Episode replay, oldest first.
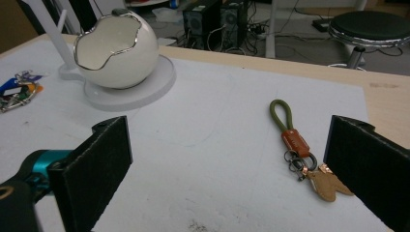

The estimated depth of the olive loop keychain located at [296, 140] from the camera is 25.5 centimeters.
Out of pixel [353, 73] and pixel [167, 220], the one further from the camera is pixel [353, 73].
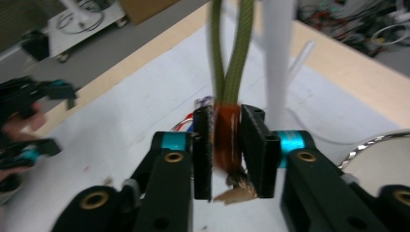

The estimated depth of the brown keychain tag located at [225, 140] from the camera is 9.6 centimeters.
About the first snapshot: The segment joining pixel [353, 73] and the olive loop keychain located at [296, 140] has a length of 24.3 centimeters.
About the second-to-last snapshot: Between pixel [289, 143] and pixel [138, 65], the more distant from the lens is pixel [138, 65].
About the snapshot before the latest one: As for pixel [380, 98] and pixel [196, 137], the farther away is pixel [380, 98].
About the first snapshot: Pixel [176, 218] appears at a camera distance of 21.5 centimeters.
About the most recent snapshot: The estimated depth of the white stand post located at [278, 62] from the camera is 16.4 centimeters.
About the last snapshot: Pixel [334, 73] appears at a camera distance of 31.1 centimeters.
